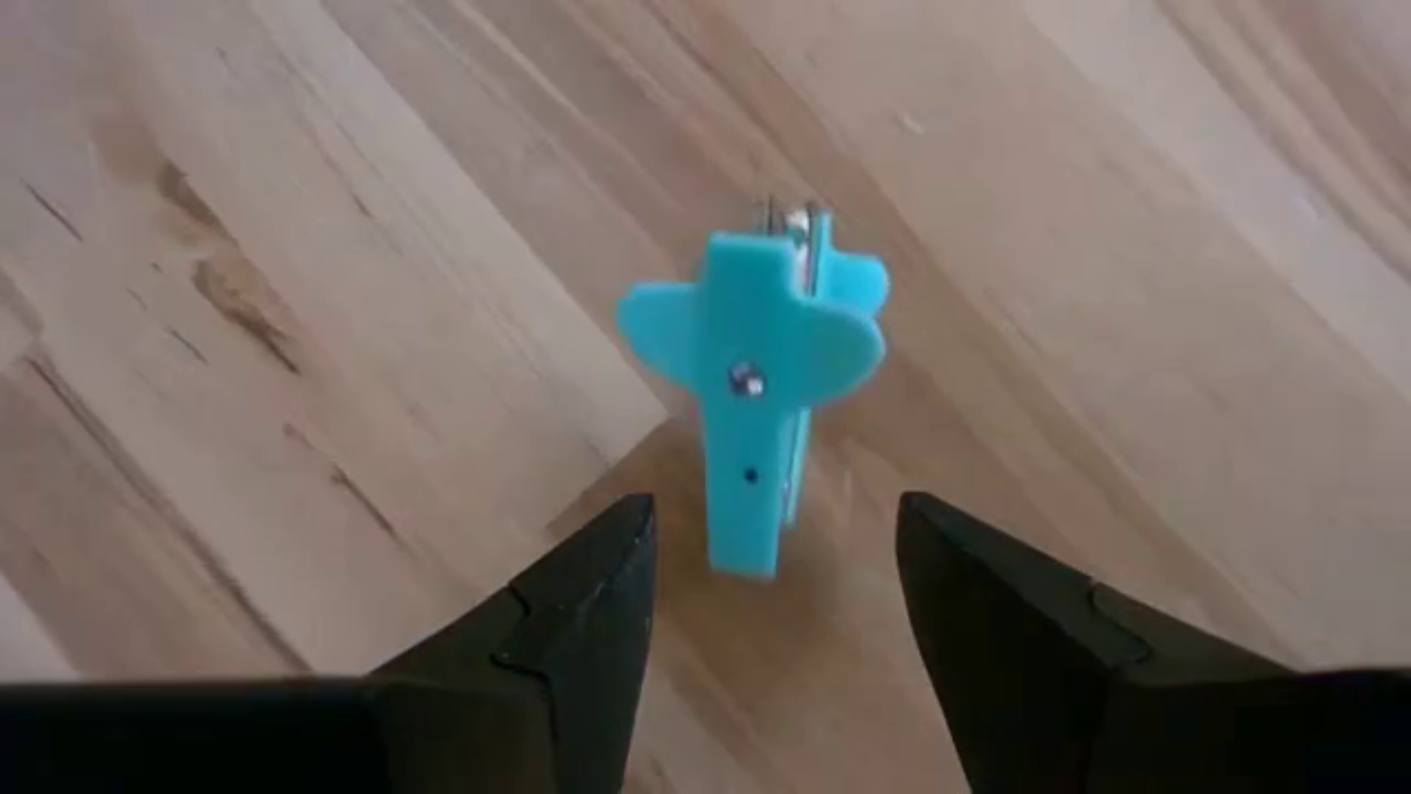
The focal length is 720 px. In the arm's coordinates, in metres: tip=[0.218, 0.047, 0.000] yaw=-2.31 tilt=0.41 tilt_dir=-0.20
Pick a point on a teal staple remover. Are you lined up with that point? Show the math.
Teal staple remover: at (750, 373)
Where the gripper would land: (791, 520)
Gap right in the picture: about -0.003 m
Gap up in the picture: about 0.021 m
Picture right, in the arm's axes = (cos(yaw), sin(yaw)) = (cos(-2.31), sin(-2.31)) = (-0.674, -0.739)
Picture up, in the arm's axes = (-sin(yaw), cos(yaw)) = (0.739, -0.674)
Move = gap right * picture right + gap up * picture up = -0.003 * (-0.674, -0.739) + 0.021 * (0.739, -0.674) = (0.018, -0.012) m
Goal = tip + move = (0.218, 0.047) + (0.018, -0.012) = (0.236, 0.035) m
Distance to move = sqrt(0.018^2 + (-0.012)^2) = 0.022 m
Lined up (within 0.02 m)? 0.022 >= 0.02, so no
